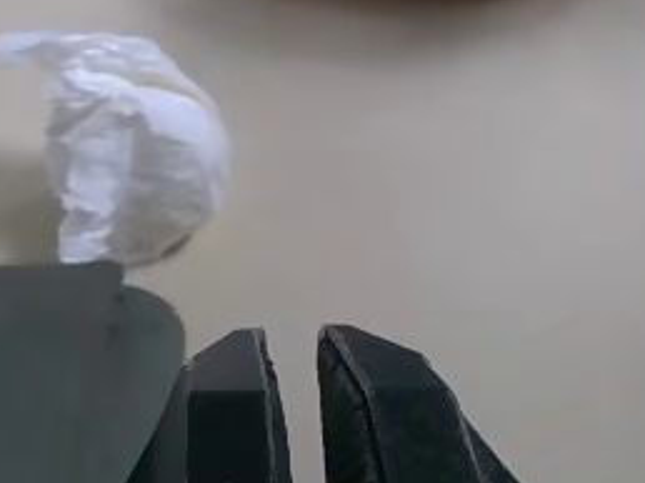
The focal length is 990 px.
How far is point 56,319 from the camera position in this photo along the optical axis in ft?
0.637

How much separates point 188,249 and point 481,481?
180mm

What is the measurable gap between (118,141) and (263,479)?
0.167m

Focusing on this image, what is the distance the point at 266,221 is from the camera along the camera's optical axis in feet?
0.823

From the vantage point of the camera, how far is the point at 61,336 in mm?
191

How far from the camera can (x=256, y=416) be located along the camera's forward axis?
0.075 metres

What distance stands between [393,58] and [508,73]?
33mm

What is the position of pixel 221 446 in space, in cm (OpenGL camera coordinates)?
(-0.7, -1.5, -7.2)

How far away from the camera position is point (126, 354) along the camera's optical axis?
0.626 ft

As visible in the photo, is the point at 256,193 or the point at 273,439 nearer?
the point at 273,439

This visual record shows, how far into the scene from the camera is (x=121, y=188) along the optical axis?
0.229 meters

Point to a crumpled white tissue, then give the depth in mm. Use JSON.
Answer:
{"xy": [121, 143], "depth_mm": 226}

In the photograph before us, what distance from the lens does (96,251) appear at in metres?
0.230

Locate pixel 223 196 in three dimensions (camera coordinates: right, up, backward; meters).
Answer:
(-0.026, 0.012, -0.258)

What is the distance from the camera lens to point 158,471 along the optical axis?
7.1 centimetres

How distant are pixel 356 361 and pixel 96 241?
6.21 inches
